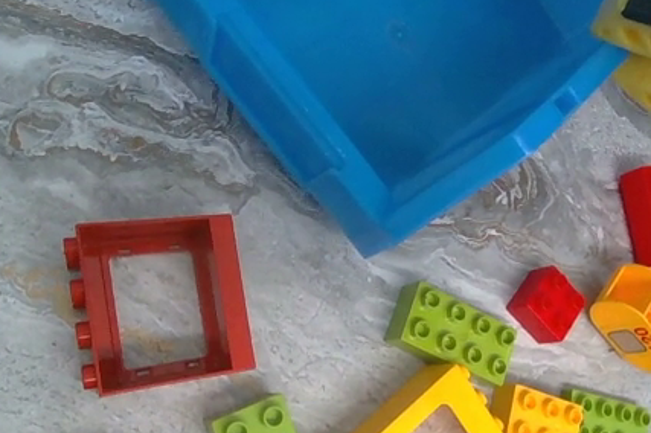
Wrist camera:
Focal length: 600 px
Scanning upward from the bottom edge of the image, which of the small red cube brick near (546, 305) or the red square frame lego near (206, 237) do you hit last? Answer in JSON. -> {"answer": "the red square frame lego"}
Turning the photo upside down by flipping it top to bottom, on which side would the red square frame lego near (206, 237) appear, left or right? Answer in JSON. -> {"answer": "left"}
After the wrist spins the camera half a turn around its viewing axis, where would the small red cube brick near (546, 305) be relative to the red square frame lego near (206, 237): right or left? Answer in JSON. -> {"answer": "left"}
